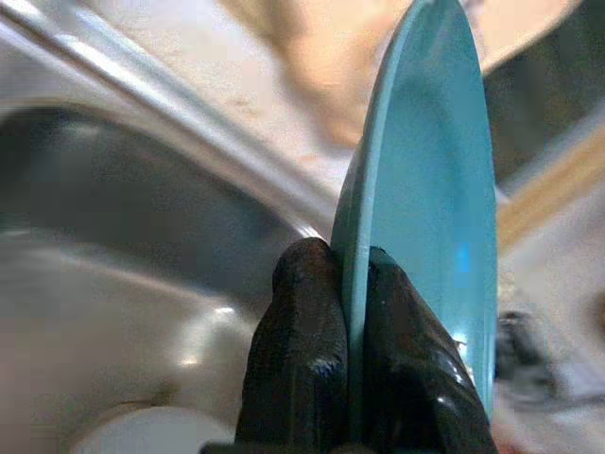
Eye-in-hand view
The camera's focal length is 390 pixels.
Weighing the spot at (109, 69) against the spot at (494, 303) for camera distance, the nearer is the spot at (494, 303).
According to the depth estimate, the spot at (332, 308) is 6.6 cm from the camera.
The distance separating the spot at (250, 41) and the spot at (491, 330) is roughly 34.4 cm.
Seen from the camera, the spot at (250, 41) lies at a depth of 39.1 cm.
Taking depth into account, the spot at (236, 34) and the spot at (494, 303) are 33.8 cm apart.
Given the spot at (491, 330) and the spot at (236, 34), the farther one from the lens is the spot at (236, 34).
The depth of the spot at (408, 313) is 6.5 cm.
